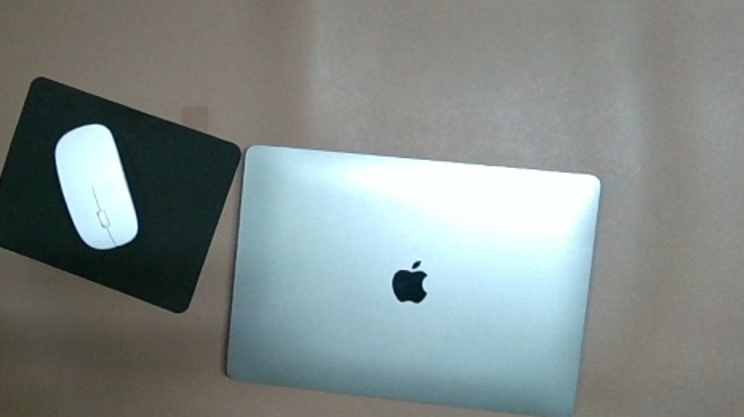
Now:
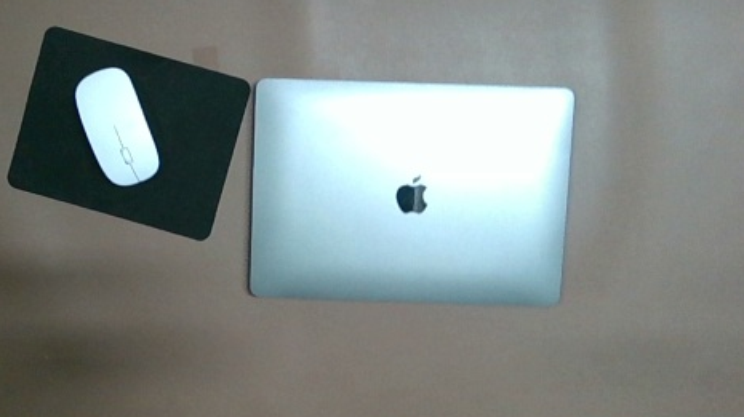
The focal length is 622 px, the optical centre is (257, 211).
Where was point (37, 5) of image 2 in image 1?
[25, 54]
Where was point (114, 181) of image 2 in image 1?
[89, 244]
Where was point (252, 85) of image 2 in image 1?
[242, 150]
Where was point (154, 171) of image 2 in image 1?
[132, 236]
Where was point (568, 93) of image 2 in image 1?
[594, 180]
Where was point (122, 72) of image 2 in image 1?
[105, 129]
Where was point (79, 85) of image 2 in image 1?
[60, 140]
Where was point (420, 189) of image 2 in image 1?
[419, 275]
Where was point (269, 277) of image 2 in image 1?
[248, 359]
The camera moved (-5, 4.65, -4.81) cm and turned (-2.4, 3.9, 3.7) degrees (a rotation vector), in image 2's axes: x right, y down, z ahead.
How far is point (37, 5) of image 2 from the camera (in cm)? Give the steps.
In image 1: (25, 54)
Lens distortion: small
Without the rotation = (25, 54) rotated by (2.4, -3.9, -3.7) degrees = (-39, 38)
Shift in x = -39 - 37 = -76 px
Pixels from centre = -39 - 257 = -296 px
Depth = (focal length · move right - pixels from centre · move ahead) / shift = (622 · (-5) - (-296) · (-4.81)) / (-76) = (-3110 - 1423.76) / (-76) = -4533.76 / (-76) = 59.7 cm
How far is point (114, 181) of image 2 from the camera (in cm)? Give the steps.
In image 1: (89, 244)
Lens distortion: small
Without the rotation = (89, 244) rotated by (2.4, -3.9, -3.7) degrees = (45, 231)
Shift in x = 45 - 114 = -69 px
Pixels from centre = 45 - 257 = -212 px
Depth = (focal length · move right - pixels from centre · move ahead) / shift = (622 · (-5) - (-212) · (-4.81)) / (-69) = (-3110 - 1019.72) / (-69) = -4129.72 / (-69) = 59.9 cm
